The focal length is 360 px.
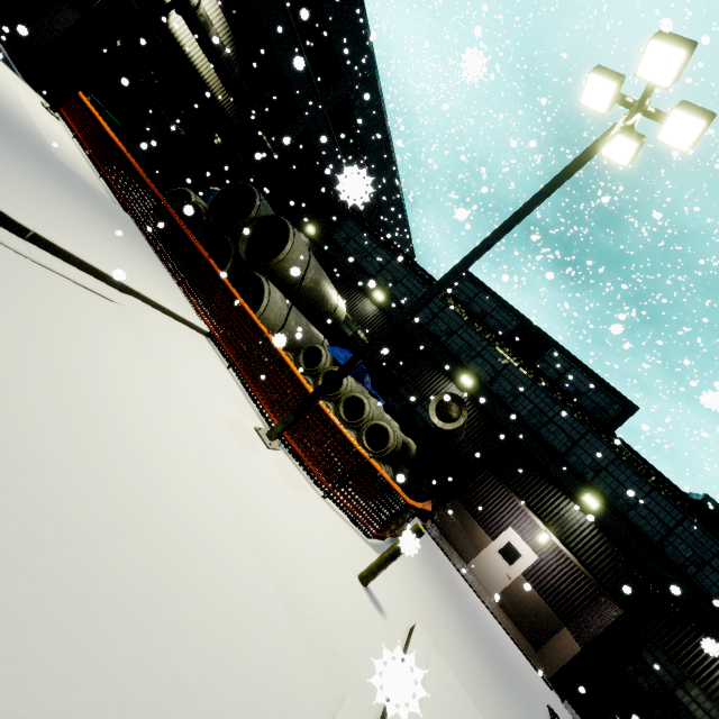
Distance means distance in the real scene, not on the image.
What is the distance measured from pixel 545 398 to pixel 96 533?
15.3 meters

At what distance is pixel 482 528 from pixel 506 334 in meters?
9.52

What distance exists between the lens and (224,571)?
3.68 m

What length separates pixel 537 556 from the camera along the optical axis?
14.7 m

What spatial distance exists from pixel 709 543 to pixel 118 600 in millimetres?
17042

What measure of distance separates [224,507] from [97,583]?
6.32ft

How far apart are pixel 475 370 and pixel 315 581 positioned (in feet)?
41.5

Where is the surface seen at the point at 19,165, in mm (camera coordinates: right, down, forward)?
(-6097, -3477, 6449)

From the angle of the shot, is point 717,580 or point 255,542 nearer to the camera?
point 255,542

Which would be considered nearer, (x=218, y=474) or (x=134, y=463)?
(x=134, y=463)

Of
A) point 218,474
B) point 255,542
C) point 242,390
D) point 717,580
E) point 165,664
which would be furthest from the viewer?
point 717,580

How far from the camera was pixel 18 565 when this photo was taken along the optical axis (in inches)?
89.3

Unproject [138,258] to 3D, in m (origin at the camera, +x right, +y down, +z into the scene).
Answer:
(-5.09, -2.32, 8.28)

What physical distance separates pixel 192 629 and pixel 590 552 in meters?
14.4

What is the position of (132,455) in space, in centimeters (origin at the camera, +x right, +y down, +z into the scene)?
(-241, 102, 381)

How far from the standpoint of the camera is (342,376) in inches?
275

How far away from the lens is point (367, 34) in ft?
66.6

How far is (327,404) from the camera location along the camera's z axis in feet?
35.2

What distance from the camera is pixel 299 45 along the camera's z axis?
18594 mm

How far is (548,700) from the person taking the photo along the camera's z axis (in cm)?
1032

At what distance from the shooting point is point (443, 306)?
671 inches

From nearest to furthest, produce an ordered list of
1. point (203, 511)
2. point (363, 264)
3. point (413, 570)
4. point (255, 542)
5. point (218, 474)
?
point (203, 511)
point (255, 542)
point (218, 474)
point (413, 570)
point (363, 264)

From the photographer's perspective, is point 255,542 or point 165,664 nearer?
point 165,664
